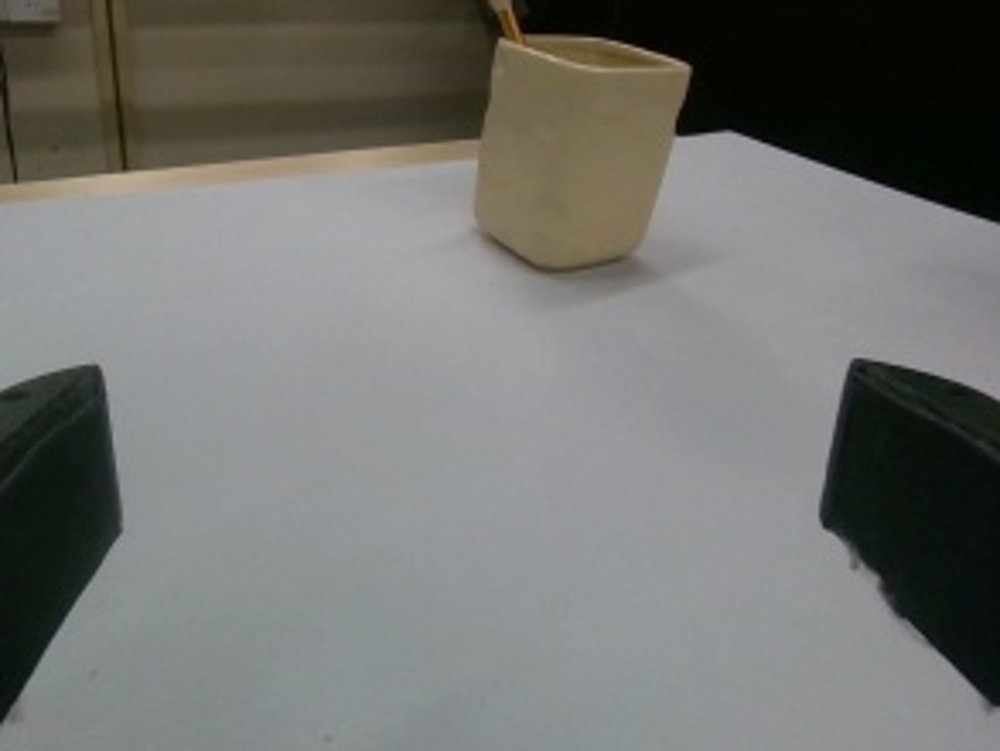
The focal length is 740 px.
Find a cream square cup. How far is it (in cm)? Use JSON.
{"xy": [588, 93], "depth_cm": 35.5}
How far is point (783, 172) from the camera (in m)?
0.617
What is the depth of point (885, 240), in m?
0.502
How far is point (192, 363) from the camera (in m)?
0.306
